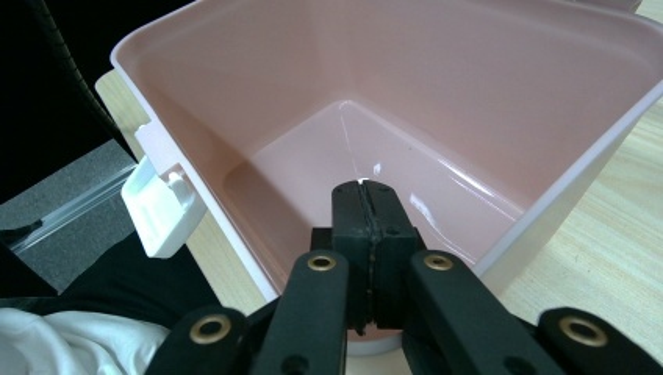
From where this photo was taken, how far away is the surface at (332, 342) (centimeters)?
Its depth is about 4.9cm.
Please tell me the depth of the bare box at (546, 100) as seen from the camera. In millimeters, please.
Estimated at 161mm.
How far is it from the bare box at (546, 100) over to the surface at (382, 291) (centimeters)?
~14.0cm
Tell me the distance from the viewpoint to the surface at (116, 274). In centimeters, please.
Roughly 33.2cm.
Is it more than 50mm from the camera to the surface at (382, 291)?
yes
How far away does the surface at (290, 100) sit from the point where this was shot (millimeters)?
I'd say 283mm.
